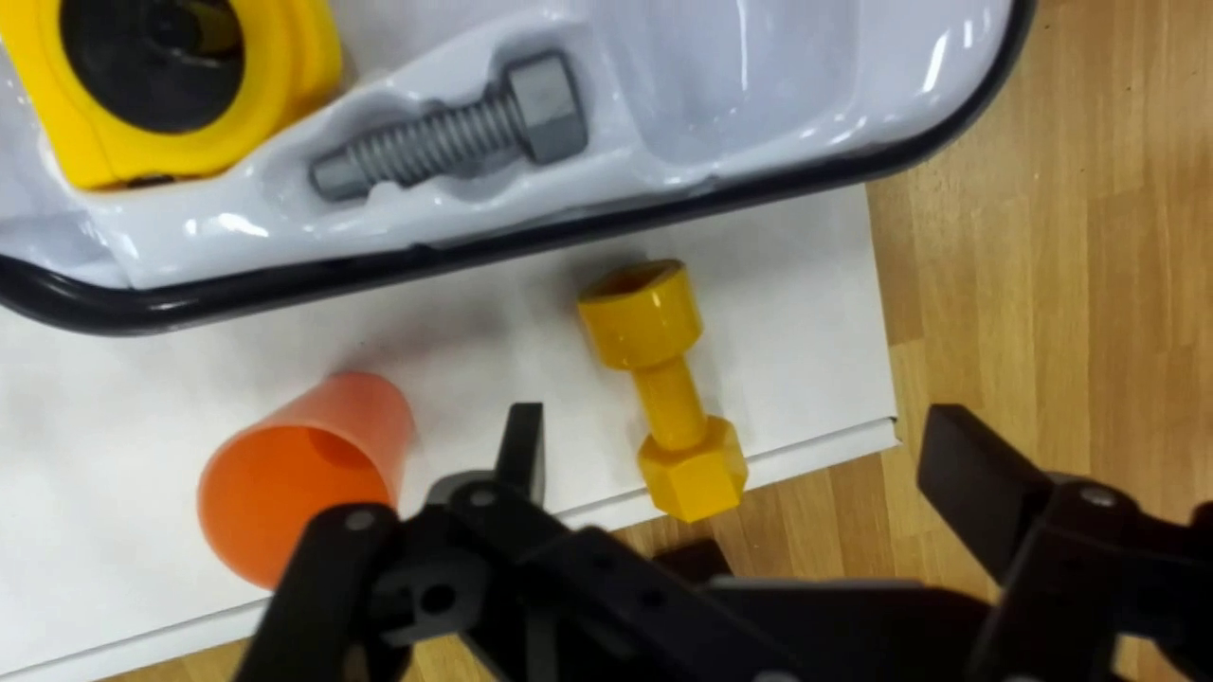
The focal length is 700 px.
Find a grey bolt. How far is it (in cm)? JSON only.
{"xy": [528, 116], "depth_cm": 12.8}
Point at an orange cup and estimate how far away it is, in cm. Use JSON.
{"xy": [314, 460], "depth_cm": 19.5}
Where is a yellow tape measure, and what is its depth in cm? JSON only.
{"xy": [166, 81], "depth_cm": 12.3}
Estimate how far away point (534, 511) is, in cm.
11.1
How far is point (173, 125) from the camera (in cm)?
12.5
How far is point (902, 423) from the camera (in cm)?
34.8
